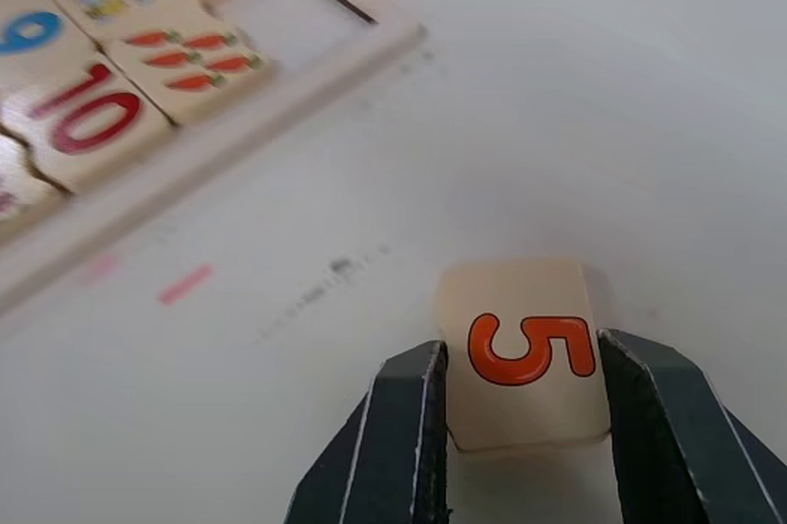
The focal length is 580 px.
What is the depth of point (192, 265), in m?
0.119
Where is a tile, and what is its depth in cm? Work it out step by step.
Location: (86, 122)
Edges: (31, 153), (135, 88)
Size in pixels = √((135 - 31)² + (153 - 88)²) = 123 px
True size ≈ 2.7 cm
Distance from the camera = focal length · true size / size in pixels = 580 · 2.7 / 123 = 12.7 cm
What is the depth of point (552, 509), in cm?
9.4
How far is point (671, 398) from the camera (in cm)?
7.1
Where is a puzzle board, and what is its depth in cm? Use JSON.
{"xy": [196, 57], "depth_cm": 14.2}
